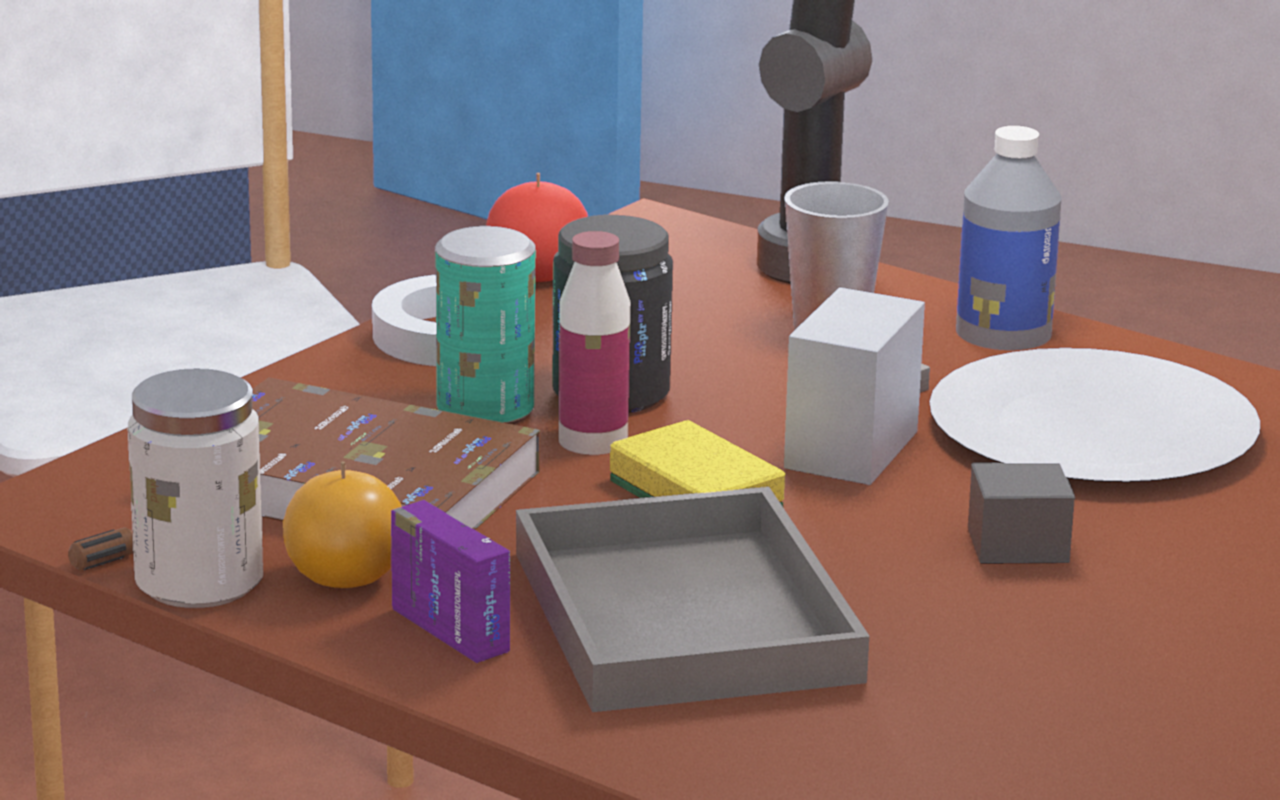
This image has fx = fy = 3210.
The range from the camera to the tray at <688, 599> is 6.3 ft.
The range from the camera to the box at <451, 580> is 6.0 ft.
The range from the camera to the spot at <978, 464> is 6.6 ft.
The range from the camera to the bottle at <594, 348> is 6.8 ft.
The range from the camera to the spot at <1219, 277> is 16.0 ft.
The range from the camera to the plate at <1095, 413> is 7.1 ft.
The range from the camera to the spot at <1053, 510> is 6.4 ft.
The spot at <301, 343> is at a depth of 11.1 ft.
